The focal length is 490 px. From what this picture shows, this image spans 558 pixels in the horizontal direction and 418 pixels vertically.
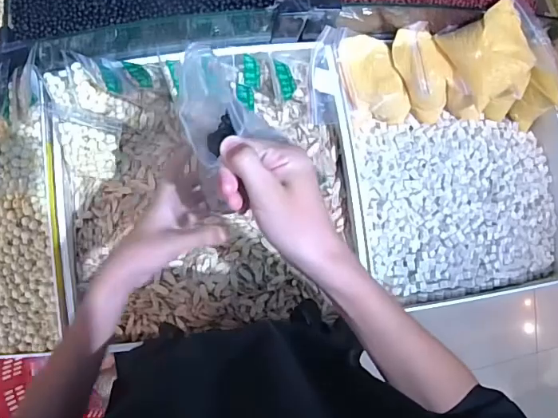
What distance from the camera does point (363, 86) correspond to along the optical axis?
707mm

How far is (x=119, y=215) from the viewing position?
669 millimetres

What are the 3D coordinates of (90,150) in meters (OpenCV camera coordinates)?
(-0.242, -0.079, 0.603)

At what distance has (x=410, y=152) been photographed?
0.756 metres

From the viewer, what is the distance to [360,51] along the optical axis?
2.326 ft

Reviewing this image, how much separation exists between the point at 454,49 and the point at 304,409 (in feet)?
1.902

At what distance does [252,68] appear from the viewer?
68.3 centimetres

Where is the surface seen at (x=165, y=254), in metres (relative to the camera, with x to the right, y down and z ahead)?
(-0.106, 0.043, 0.453)

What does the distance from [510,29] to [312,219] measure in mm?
552

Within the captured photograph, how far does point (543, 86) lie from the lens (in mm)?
702

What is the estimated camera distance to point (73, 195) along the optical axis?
0.684m

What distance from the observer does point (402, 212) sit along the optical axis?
747mm

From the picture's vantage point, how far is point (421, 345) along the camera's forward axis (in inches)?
14.45

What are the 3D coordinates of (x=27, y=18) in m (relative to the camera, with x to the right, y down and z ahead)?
(-0.328, -0.268, 0.570)
